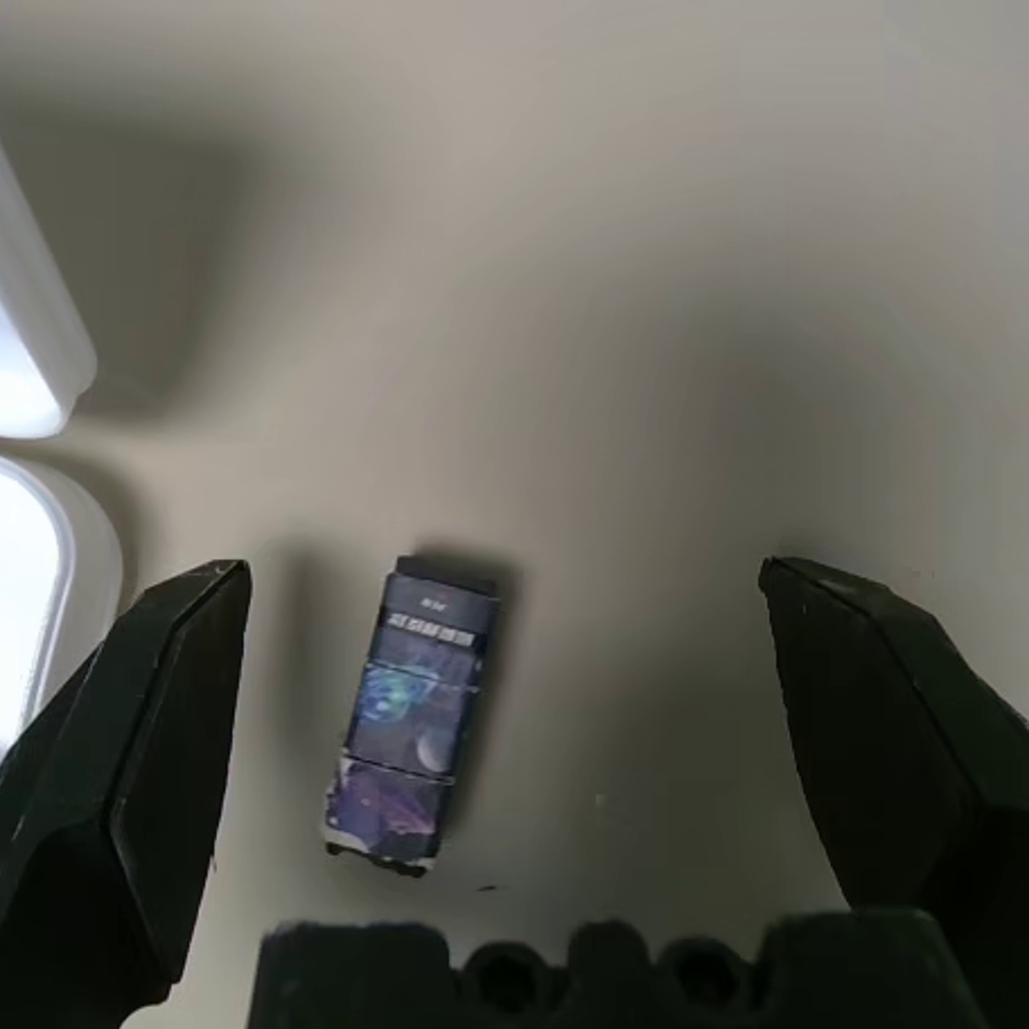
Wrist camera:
Operator: What's the minimum gripper opening that fits around the small grey-purple block? Tell me briefly.
Robot: 1.6 cm, roughly.
Operator: how long is the thing, the small grey-purple block
Tell me briefly.
Robot: Around 4.0 cm, longest side.
Operator: How far back from the lens is the small grey-purple block? Tell me briefly.
Robot: It's about 12.2 cm away.
